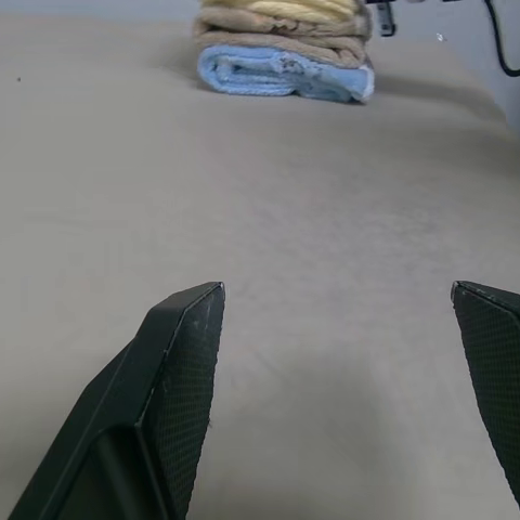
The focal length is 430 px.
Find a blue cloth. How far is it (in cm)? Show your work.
Position in the image: (246, 70)
Opposite edges: (197, 67), (373, 79)
Size in the image = √((373 - 197)² + (79 - 67)²) = 176 px
Physical size ≈ 16.2 cm
Depth = focal length × physical size / size in the image = 430 × 16.2 / 176 = 39.6 cm
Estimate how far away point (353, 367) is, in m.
0.154
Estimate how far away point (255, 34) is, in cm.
38.0
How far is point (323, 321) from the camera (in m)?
0.172
